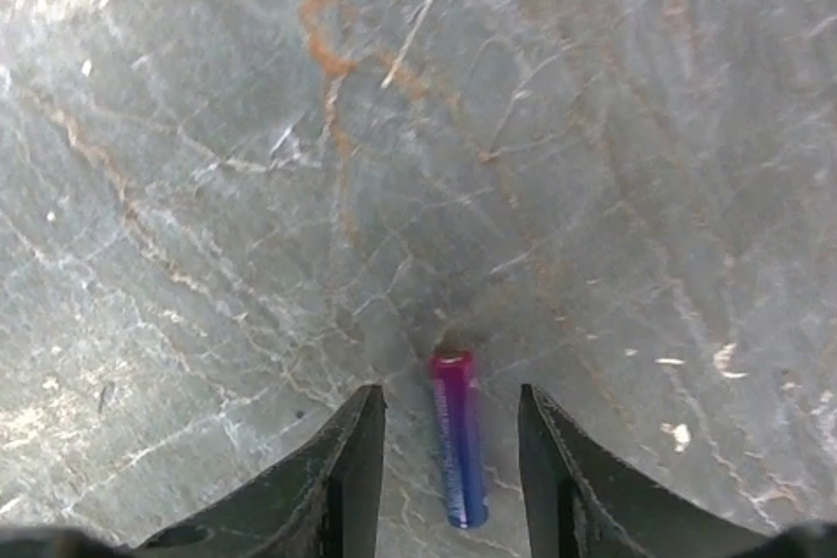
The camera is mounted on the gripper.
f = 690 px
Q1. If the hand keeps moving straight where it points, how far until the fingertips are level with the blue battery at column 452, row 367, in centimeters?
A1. 1.0 cm

